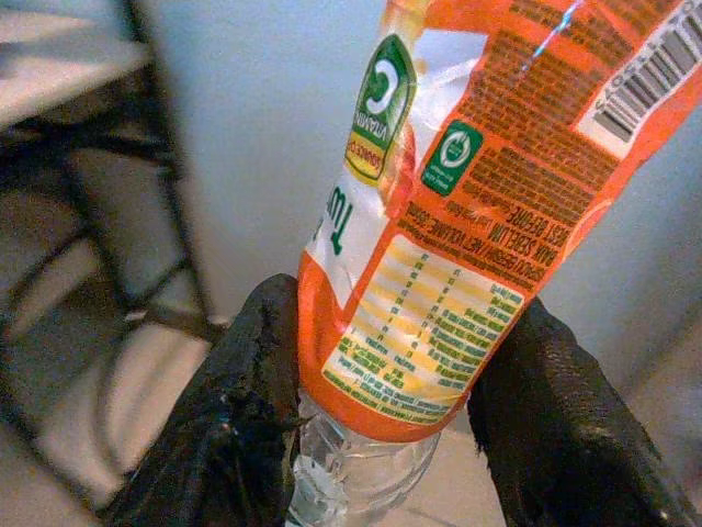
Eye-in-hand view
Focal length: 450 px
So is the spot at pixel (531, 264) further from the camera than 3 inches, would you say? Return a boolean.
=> false
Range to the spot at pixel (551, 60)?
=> around 2.1 inches
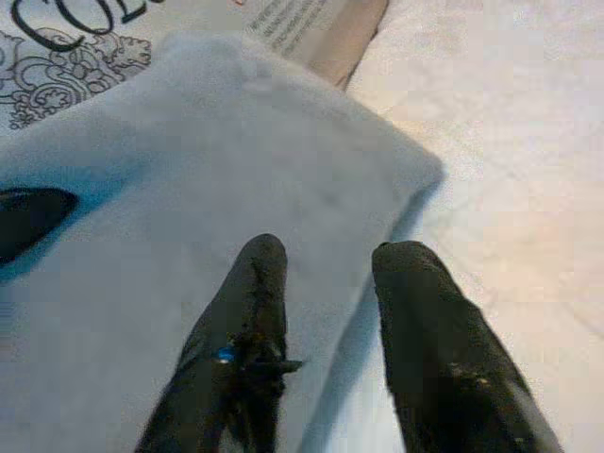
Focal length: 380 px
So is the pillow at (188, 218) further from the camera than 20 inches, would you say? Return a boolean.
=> false
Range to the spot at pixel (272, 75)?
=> around 11.8 inches
